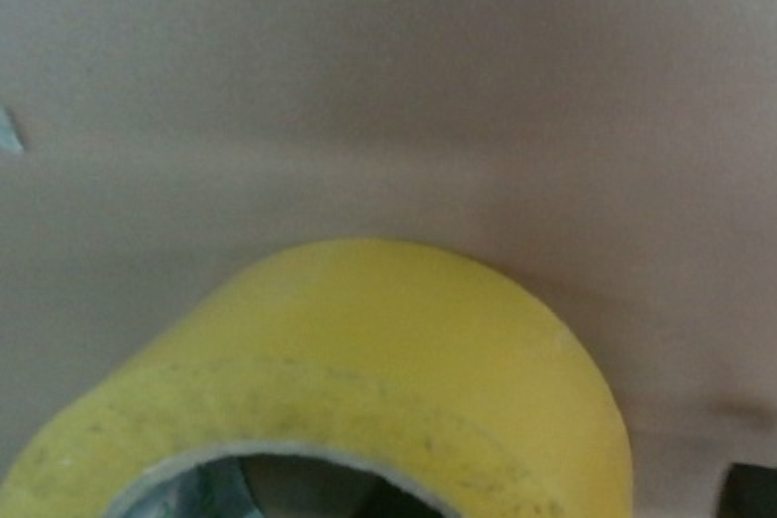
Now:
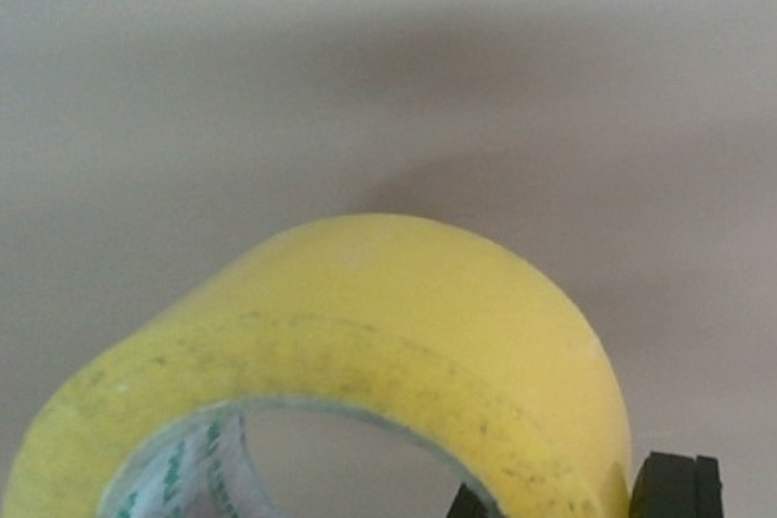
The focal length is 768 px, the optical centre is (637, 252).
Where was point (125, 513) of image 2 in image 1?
moved
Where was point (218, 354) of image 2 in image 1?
moved
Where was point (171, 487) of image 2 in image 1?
moved
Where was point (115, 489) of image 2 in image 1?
moved
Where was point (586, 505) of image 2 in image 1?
moved
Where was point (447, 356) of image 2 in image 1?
moved
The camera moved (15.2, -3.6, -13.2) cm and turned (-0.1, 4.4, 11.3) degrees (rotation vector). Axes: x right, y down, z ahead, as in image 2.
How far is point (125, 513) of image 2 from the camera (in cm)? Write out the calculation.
Same point in image 1: it moved, so can't triangulate
Depth ≈ 12.9 cm
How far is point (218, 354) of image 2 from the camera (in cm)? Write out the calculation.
Same point in image 1: it moved, so can't triangulate
Depth ≈ 11.6 cm
